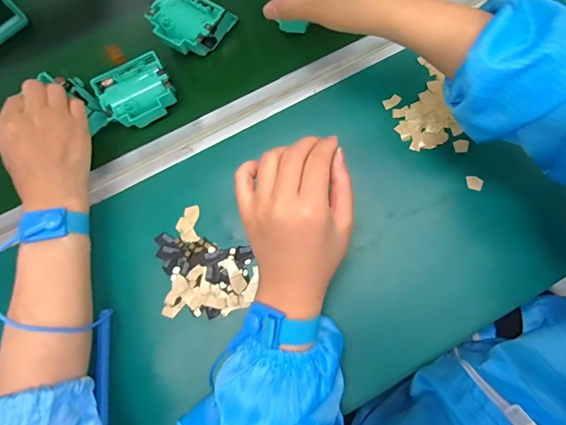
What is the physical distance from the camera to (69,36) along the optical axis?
1.750ft

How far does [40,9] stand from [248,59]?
0.294 m

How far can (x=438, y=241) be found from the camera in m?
0.426

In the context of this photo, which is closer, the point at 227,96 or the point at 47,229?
the point at 47,229

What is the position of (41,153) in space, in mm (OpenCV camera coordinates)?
(-215, -56, 370)

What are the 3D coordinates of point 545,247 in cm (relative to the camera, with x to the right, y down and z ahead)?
(27.7, 3.5, 40.1)

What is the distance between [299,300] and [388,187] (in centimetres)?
17.7

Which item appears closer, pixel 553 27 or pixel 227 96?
pixel 553 27

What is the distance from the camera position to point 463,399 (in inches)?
11.21

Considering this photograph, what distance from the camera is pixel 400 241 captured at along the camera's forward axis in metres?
0.424

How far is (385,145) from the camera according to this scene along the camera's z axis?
43.0cm

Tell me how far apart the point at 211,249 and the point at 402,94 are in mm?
272

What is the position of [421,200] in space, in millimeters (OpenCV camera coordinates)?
(153, -15, 423)

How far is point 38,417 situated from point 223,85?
341 mm

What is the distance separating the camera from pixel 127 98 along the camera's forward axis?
16.77 inches

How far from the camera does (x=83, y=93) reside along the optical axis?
45.1 cm

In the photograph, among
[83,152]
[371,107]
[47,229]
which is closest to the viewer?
[47,229]

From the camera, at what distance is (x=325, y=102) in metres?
0.439

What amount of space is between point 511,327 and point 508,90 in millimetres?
294

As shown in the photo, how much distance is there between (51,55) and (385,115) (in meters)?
0.442

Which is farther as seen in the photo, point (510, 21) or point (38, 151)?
point (38, 151)

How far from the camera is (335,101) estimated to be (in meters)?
0.437

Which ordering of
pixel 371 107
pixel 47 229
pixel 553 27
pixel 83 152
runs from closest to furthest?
pixel 553 27
pixel 47 229
pixel 83 152
pixel 371 107
